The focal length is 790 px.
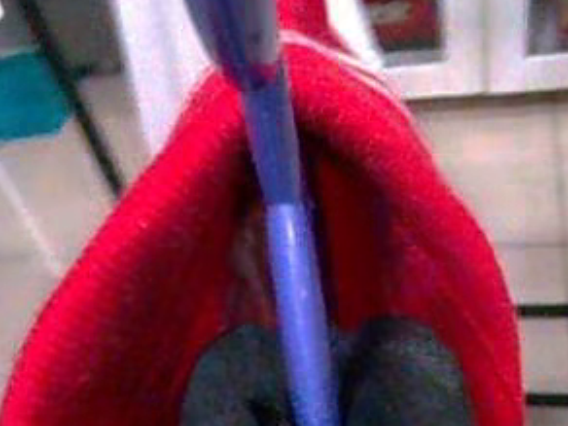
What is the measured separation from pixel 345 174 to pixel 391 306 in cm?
2.2

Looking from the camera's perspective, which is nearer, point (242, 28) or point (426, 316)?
point (242, 28)

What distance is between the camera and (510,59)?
1148 mm

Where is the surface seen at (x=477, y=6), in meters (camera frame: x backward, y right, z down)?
(-1.106, 0.265, -0.277)

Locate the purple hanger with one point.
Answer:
(271,191)

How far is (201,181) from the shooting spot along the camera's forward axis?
0.292 ft

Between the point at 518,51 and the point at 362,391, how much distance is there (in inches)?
44.78

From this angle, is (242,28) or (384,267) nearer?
(242,28)

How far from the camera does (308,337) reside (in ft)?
0.250

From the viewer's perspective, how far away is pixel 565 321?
3.046 ft

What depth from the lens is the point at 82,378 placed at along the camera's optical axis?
8.7cm

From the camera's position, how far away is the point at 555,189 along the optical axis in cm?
109.6

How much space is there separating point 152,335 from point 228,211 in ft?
0.058

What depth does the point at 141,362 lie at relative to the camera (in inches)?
3.68

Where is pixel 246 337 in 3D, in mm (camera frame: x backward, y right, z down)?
(-85, -4, 14)

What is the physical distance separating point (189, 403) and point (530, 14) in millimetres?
1144

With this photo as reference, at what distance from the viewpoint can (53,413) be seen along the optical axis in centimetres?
8.6
